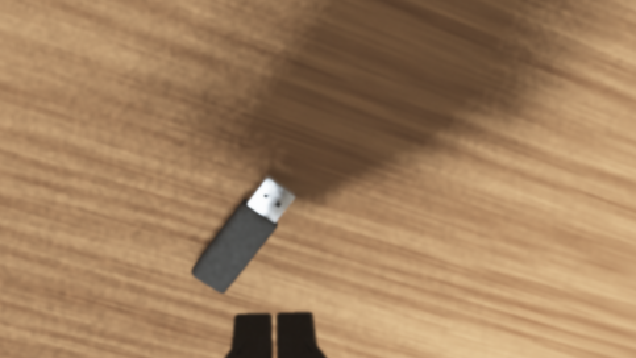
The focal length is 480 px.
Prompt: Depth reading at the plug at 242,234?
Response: 16.4 centimetres.

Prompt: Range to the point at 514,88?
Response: 16.7 centimetres.

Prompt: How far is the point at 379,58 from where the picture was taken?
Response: 16.0 centimetres.

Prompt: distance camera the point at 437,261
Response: 18.5 centimetres.

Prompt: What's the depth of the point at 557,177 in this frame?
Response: 17.9 centimetres.

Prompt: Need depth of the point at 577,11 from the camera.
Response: 16.2 centimetres.

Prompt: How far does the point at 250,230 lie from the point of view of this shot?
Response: 16.4 centimetres.

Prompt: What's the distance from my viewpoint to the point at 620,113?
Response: 17.4 centimetres.

